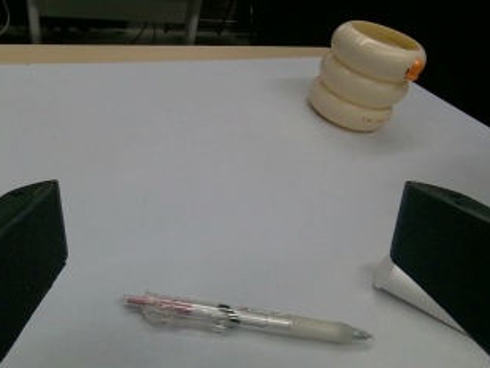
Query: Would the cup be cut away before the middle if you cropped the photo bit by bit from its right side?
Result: yes
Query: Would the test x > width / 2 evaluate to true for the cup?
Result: yes
